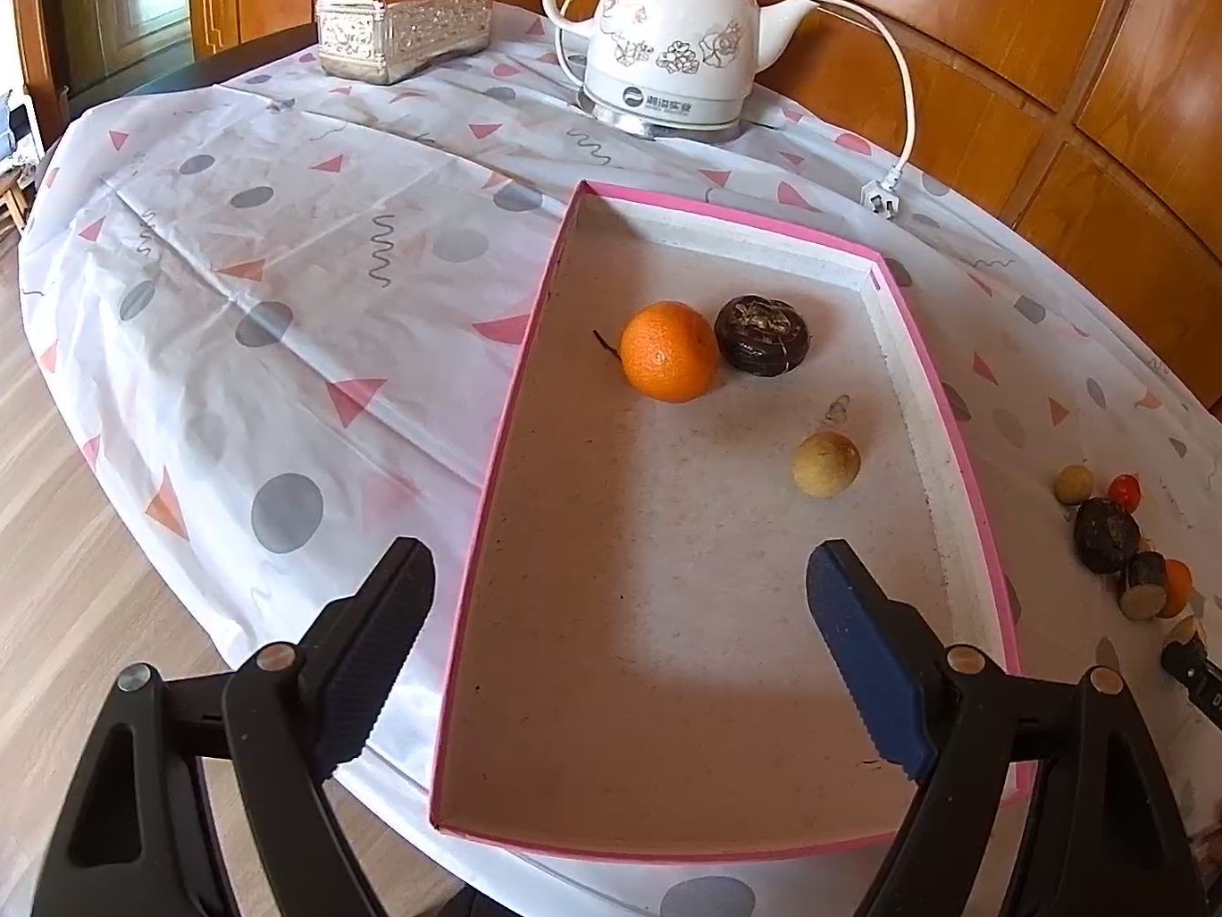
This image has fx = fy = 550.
Operator: How wide does the orange at x=665, y=345 measure? (Unit: m) A rough figure will do.
Robot: about 0.04 m
Operator: Is the pink-rimmed tray or the silver tissue box the nearer one?
Robot: the pink-rimmed tray
Operator: Between the dark round fruit at x=759, y=332 and the small tan fruit at x=824, y=462, what's closest to the camera?
Robot: the small tan fruit
Operator: Which object, the white electric kettle or the orange at x=665, y=345, has more distance to the camera?
Robot: the white electric kettle
Operator: Taking depth into account, what's the distance between the dark round fruit at x=759, y=332 and the silver tissue box at x=392, y=22? (Unit: m) A rough figure will do.
Robot: about 0.45 m
